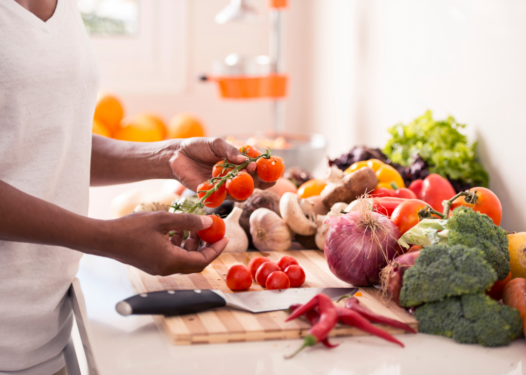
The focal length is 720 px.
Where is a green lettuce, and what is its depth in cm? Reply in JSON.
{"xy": [437, 148], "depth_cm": 121.4}
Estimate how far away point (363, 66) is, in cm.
165.7
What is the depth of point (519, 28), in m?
1.082
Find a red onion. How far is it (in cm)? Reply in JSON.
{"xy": [361, 245], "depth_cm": 91.2}
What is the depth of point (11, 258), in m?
0.903
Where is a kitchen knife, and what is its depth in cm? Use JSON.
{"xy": [222, 300], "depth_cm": 86.5}
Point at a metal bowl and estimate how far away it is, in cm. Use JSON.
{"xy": [295, 149], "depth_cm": 145.1}
